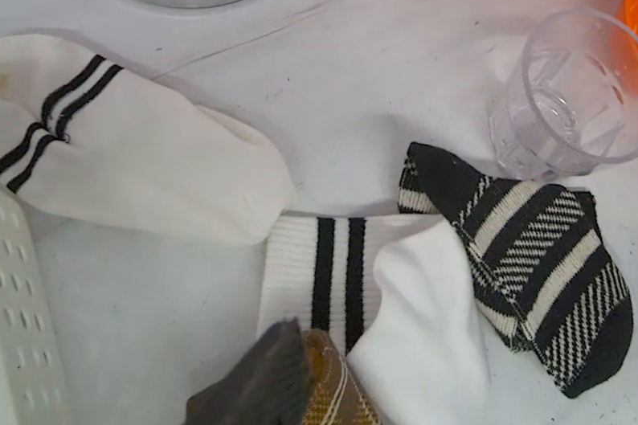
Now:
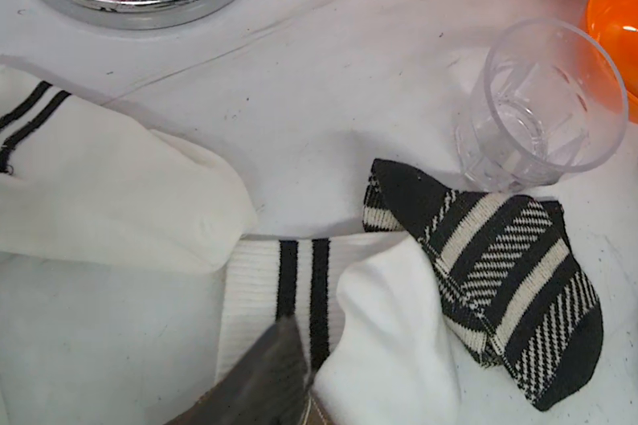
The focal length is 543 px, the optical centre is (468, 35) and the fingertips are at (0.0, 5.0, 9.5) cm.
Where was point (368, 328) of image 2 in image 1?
[403, 306]
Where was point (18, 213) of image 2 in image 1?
[74, 179]
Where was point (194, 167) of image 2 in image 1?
[238, 143]
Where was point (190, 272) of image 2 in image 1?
[233, 244]
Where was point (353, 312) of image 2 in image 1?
[388, 290]
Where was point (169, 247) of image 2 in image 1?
[214, 219]
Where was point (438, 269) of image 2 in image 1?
[471, 253]
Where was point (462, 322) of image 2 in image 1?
[493, 306]
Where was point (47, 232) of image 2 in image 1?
[101, 199]
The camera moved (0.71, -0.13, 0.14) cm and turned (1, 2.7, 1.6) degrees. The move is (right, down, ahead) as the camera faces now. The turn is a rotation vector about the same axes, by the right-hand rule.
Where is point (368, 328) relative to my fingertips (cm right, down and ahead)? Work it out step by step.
Same point in image 1: (403, 306)
Lens distortion: small
Without the rotation = (403, 306) rotated by (-1, -2.7, -1.6) degrees = (384, 322)
Parallax in x = 384 - 368 = 16 px
Pixels from centre = 384 - 468 = -84 px
Depth = (focal length * move right - pixels from centre * move ahead) / parallax = (543 * 0.71 - (-84) * 0.14) / 16 = (385.53 - (-11.76)) / 16 = 397.29 / 16 = 24.8 cm
Right of the camera ~ -4.6 cm
Down from the camera ~ 12.5 cm
Offset = (right, down, depth) - fingertips = (-4.6, 12.5, 24.8) - (0.0, 5.0, 9.5) = (-4.6, 7.5, 15.3) cm
If I closed now, would that point be between the fingertips? no
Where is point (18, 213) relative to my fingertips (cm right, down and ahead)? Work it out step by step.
Same point in image 1: (74, 179)
Lens distortion: small
Without the rotation = (74, 179) rotated by (-1, -2.7, -1.6) degrees = (36, 206)
Parallax in x = 36 - 18 = 18 px
Pixels from centre = 36 - 468 = -432 px
Depth = (focal length * move right - pixels from centre * move ahead) / parallax = (543 * 0.71 - (-432) * 0.14) / 18 = (385.53 - (-60.48)) / 18 = 446.01 / 18 = 24.8 cm
Right of the camera ~ -20.7 cm
Down from the camera ~ 7.6 cm
Offset = (right, down, depth) - fingertips = (-20.7, 7.6, 24.8) - (0.0, 5.0, 9.5) = (-20.7, 2.6, 15.3) cm
If I closed now, would that point be between the fingertips? no
